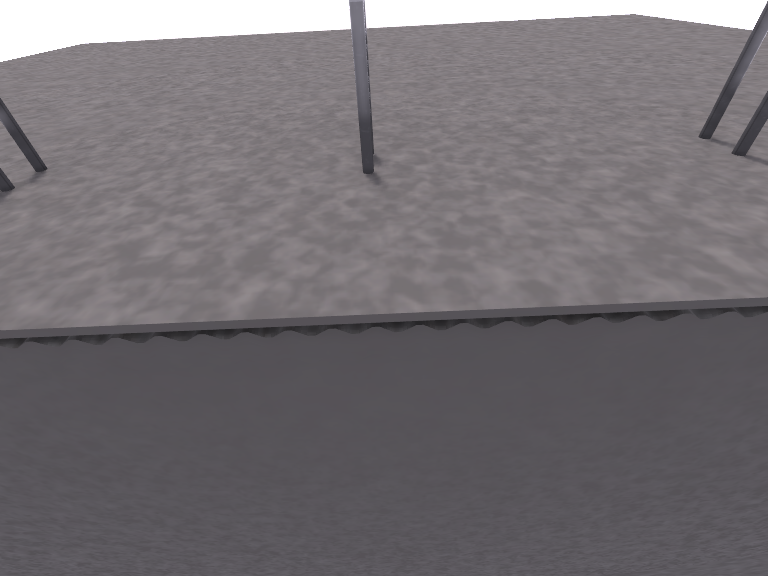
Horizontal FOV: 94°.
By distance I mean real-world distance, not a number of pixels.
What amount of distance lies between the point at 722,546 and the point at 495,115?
2264 mm

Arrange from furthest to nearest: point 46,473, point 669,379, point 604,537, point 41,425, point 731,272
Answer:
point 604,537, point 46,473, point 41,425, point 669,379, point 731,272

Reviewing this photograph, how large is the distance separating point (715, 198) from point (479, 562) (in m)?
1.906

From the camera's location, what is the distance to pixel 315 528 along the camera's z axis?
144.3 centimetres

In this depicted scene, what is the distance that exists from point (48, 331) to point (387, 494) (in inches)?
41.54

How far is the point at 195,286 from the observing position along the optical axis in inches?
26.43

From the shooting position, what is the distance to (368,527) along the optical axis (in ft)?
4.748

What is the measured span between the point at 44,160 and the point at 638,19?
16.125 feet

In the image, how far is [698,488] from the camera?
49.00 inches

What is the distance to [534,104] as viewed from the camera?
58.37 inches

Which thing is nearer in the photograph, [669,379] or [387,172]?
[669,379]

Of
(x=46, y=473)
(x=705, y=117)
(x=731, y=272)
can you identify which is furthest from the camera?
(x=705, y=117)

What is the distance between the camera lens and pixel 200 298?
25.38 inches

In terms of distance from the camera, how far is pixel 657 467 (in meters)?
1.126

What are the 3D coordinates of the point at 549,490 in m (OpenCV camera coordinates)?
(0.565, 0.691, 1.231)

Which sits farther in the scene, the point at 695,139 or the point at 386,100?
the point at 386,100

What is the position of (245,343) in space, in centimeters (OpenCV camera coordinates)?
(-27.3, 11.0, 71.2)

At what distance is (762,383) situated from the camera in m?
0.836

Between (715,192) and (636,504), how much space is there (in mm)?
1142

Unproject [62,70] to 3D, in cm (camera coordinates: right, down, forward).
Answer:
(-238.3, -161.2, 267.5)

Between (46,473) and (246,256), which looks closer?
(246,256)

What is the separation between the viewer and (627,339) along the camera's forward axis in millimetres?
726

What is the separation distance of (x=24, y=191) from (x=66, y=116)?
90.8 cm
